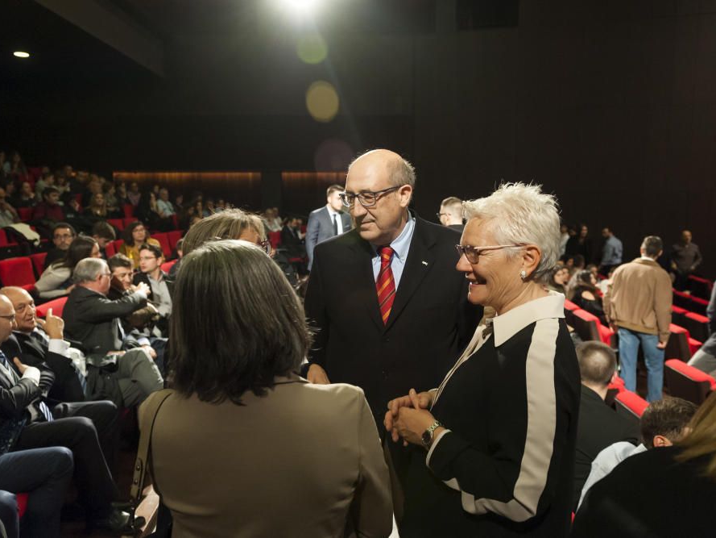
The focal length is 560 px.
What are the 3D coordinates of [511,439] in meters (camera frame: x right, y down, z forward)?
(0.29, 0.32, 1.07)

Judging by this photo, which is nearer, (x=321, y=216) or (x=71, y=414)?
(x=71, y=414)

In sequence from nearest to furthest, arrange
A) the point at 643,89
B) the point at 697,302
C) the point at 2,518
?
the point at 2,518, the point at 697,302, the point at 643,89

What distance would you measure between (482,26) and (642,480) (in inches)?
465

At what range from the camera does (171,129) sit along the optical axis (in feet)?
38.4

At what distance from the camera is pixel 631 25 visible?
10.7 m

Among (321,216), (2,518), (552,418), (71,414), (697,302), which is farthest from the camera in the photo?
(697,302)

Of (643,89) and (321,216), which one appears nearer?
(321,216)

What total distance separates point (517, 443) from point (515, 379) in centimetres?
12

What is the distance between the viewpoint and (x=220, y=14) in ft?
34.0

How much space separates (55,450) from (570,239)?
976 centimetres

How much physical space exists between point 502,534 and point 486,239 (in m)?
0.62

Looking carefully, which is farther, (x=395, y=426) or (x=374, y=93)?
(x=374, y=93)

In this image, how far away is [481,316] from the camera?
75.6 inches

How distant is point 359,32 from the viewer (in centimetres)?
1125

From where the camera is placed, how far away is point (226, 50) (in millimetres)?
10943

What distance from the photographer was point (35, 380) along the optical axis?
2.44m

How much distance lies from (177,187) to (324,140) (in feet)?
12.8

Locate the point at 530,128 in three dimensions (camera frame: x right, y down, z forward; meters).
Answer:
(3.42, -2.79, 11.17)

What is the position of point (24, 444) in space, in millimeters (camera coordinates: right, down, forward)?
(-1488, 783, 2464)

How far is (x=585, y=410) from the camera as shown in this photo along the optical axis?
2.34 metres

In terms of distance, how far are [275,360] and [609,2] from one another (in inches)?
475

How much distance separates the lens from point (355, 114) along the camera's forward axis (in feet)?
37.3
